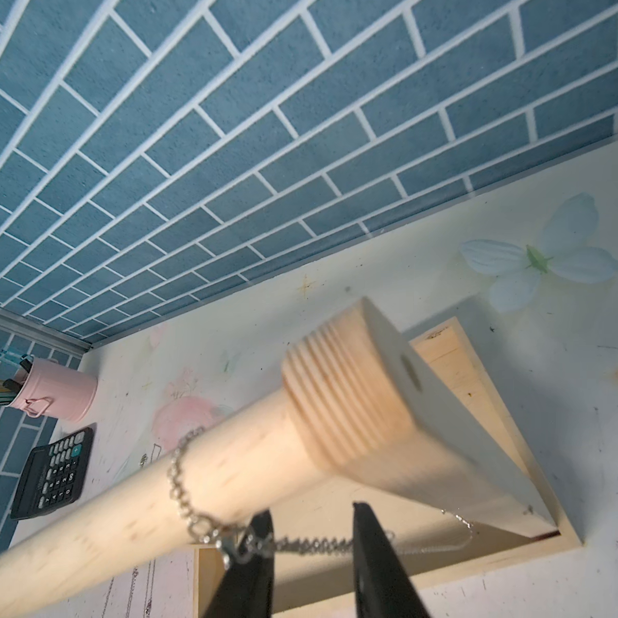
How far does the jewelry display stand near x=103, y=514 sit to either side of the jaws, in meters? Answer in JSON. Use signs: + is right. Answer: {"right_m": -0.044}
